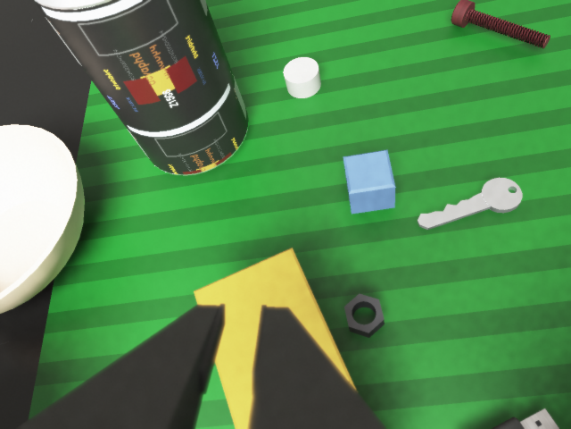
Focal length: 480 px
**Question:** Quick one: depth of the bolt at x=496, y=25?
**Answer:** The bolt at x=496, y=25 sits about 11.1 in away.

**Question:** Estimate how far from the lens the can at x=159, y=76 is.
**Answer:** Roughly 8.4 in from the viewpoint.

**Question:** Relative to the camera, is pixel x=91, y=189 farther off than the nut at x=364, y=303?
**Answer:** yes

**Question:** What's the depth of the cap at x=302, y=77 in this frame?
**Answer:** 11.2 in.

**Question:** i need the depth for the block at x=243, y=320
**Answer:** 7.3 in or so.

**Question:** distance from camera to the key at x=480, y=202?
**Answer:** That's 9.3 in.

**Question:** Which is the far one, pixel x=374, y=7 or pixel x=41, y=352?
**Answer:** It would be pixel x=374, y=7.

